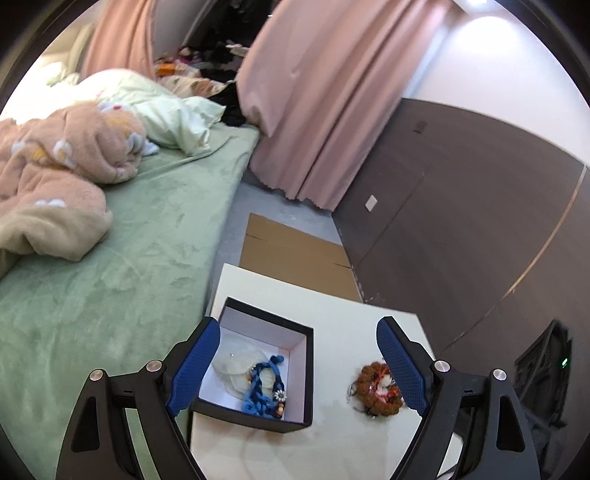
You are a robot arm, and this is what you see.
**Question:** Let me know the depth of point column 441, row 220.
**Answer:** It's roughly 83.2 cm from the lens.

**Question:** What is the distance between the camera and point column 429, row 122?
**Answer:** The camera is 99.0 cm from point column 429, row 122.

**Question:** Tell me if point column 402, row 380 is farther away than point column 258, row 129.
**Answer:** No

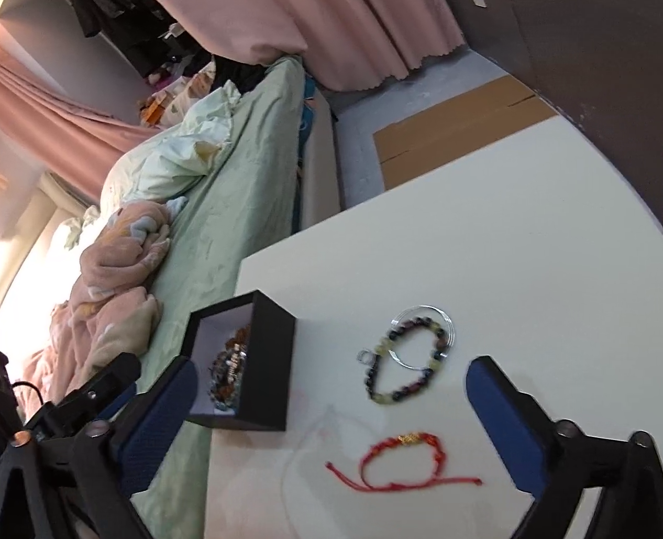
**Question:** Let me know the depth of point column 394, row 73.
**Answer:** It's roughly 135.0 cm from the lens.

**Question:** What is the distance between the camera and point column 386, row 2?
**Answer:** The camera is 106.2 cm from point column 386, row 2.

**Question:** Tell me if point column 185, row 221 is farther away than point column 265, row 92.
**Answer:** No

